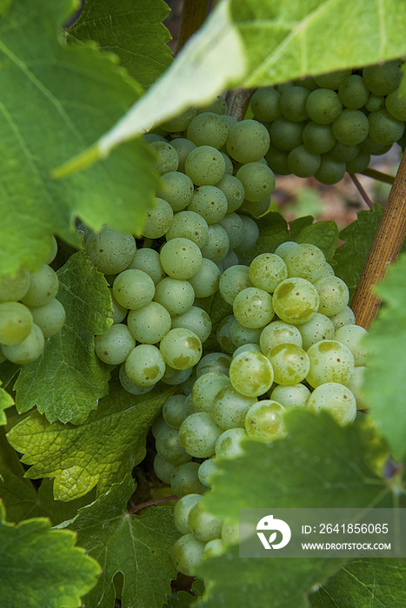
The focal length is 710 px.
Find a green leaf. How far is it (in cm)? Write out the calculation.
Position in the image: (71, 350)
Opposite edges: (52, 421), (90, 261)
Size in the image = √((90 − 52)² + (421 − 261)²) = 164 px
Physical size ≈ 5.0 cm
Depth = focal length × physical size / size in the image = 710 × 5.0 / 164 = 21.6 cm
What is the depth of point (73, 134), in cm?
15.9
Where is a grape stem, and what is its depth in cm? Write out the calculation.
Position in the image: (362, 190)
Opposite edges: (350, 173), (372, 208)
Size in the image = √((372 − 350)² + (208 − 173)²) = 41 px
Physical size ≈ 1.7 cm
Depth = focal length × physical size / size in the image = 710 × 1.7 / 41 = 29.4 cm
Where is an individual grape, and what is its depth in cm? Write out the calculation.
Position in the image: (110, 249)
Opposite edges: (84, 246), (134, 254)
Size in the image = √((134 − 84)² + (254 − 246)²) = 51 px
Physical size ≈ 1.5 cm
Depth = focal length × physical size / size in the image = 710 × 1.5 / 51 = 20.9 cm
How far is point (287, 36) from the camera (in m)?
0.148
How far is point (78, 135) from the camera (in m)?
0.158
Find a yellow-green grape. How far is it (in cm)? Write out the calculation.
Position in the image: (334, 402)
Opposite edges: (313, 392), (356, 413)
Size in the image = √((356 − 313)² + (413 − 392)²) = 48 px
Physical size ≈ 1.3 cm
Depth = focal length × physical size / size in the image = 710 × 1.3 / 48 = 19.2 cm
